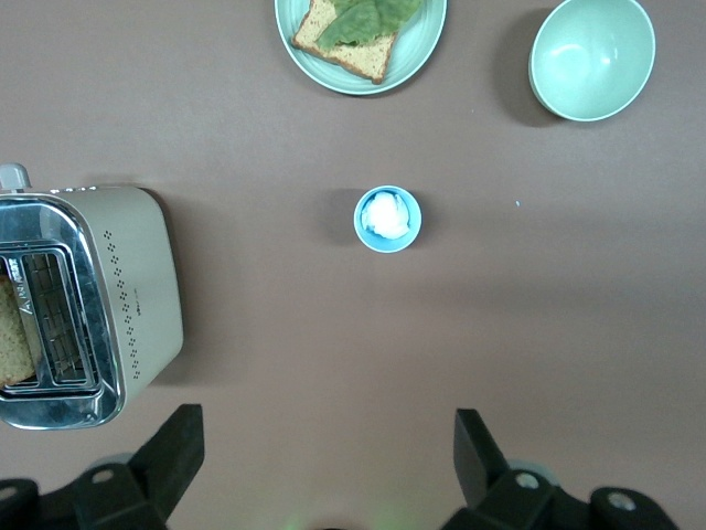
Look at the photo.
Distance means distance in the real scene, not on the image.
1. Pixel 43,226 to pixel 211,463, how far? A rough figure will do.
Around 443 millimeters.
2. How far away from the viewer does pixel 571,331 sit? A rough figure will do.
Approximately 606 millimeters.
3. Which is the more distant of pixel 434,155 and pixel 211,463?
pixel 211,463
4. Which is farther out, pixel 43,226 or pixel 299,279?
Pixel 299,279 is farther.
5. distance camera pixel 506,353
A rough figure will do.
Looks like 616 millimeters.
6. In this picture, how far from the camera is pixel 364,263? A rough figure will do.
The depth is 592 millimeters.
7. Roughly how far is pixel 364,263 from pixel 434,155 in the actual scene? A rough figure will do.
The distance is about 170 millimeters.
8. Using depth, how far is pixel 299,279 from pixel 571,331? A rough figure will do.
Roughly 394 millimeters.
